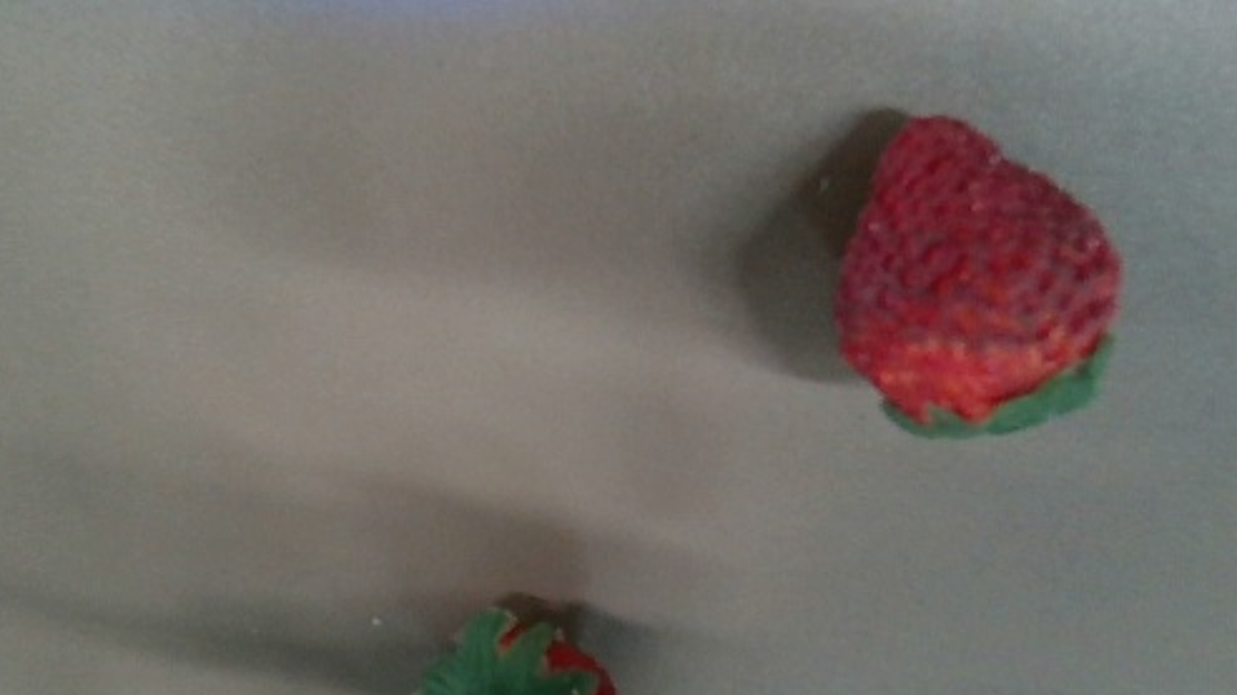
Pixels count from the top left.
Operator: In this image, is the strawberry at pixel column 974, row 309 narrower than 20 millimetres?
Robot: no
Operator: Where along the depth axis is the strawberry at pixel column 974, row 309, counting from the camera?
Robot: Its depth is about 110 millimetres.
